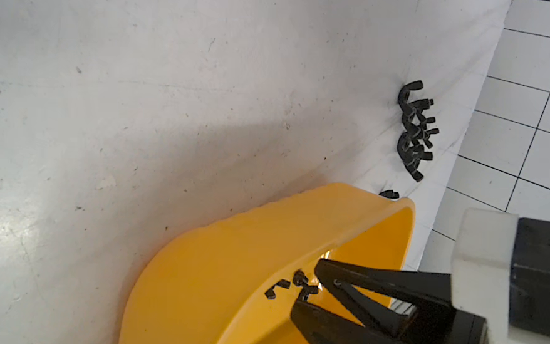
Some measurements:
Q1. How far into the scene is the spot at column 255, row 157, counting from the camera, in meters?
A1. 0.267 meters

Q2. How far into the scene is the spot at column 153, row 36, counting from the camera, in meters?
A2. 0.170 meters

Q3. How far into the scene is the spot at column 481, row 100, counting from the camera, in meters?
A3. 0.732 meters

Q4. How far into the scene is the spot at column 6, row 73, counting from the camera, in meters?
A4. 0.130 meters

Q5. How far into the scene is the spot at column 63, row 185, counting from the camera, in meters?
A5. 0.164 meters

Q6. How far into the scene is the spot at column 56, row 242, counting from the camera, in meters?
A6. 0.171 meters

